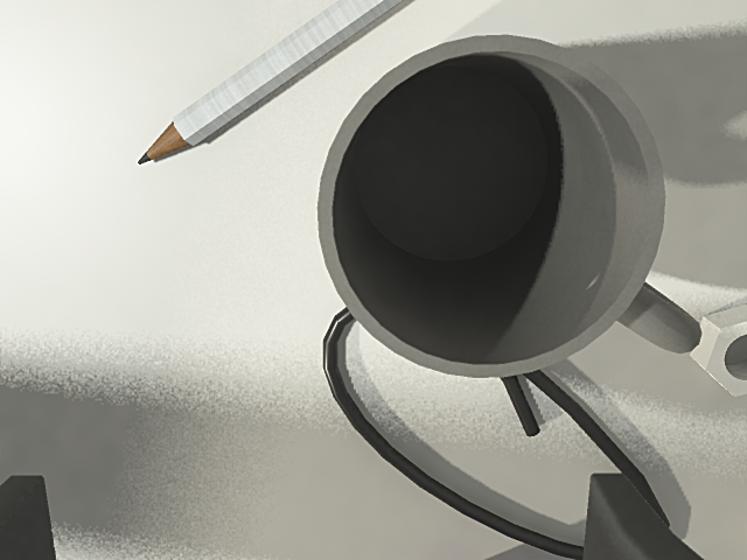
In the wrist cam view, is the mug seen at (x=497, y=210) up or down from where the gripper points, and by how much? In cm, please.
up by 3.4 cm

How much do the fingers need to go left or right to get in line with the mug seen at (x=497, y=210)? In cm, please.
right by 5.1 cm

Would you say the nut seen at (x=717, y=344) is left or right of the gripper?
right

Could you tell me the side and height adjustment to line the gripper up with the pencil seen at (x=266, y=74)? In cm, please.
left by 2.3 cm; up by 7.8 cm

